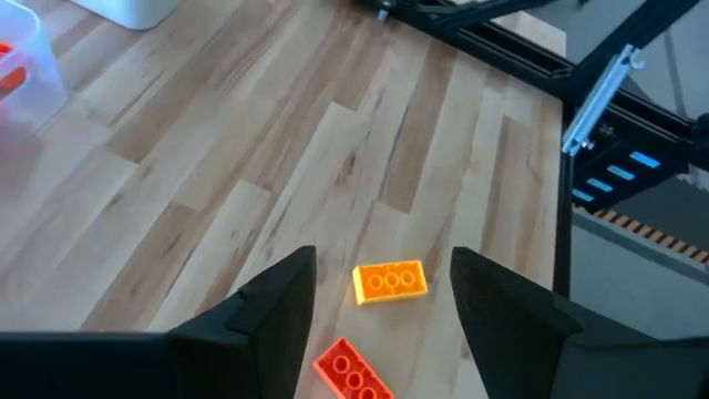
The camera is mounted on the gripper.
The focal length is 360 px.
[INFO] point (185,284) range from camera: 30.5 cm
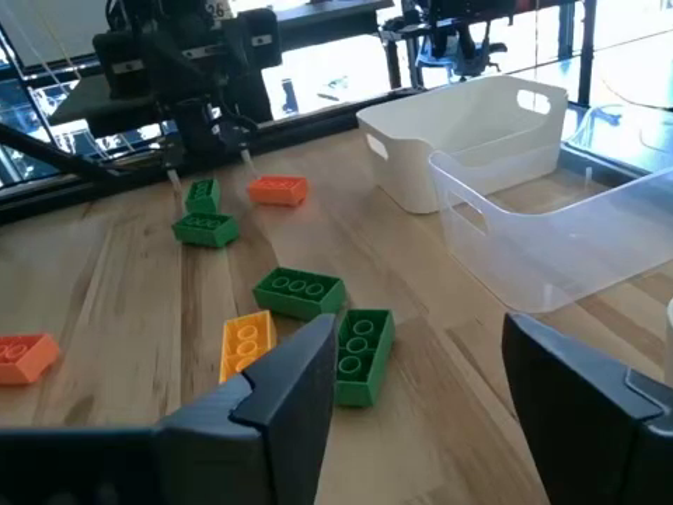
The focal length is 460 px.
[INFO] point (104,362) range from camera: 35.5 cm
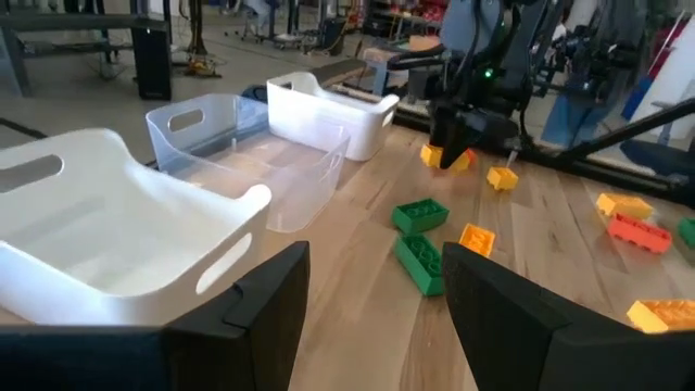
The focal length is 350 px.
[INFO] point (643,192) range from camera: 63.0 cm
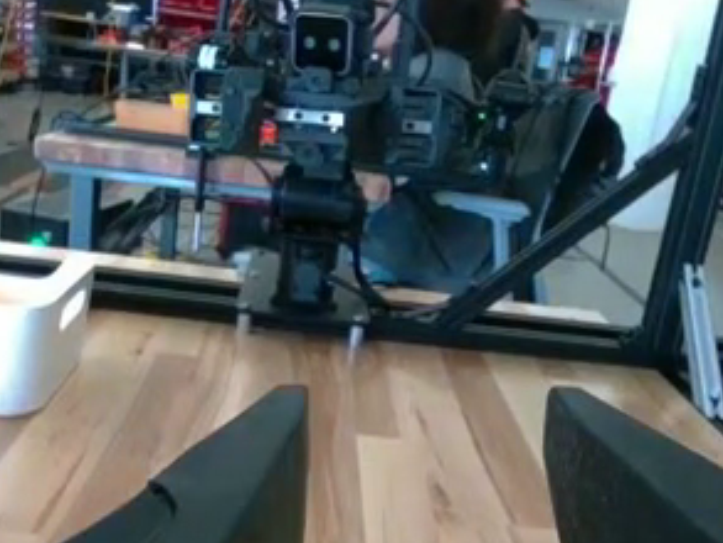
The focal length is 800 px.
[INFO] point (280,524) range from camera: 8.3 cm
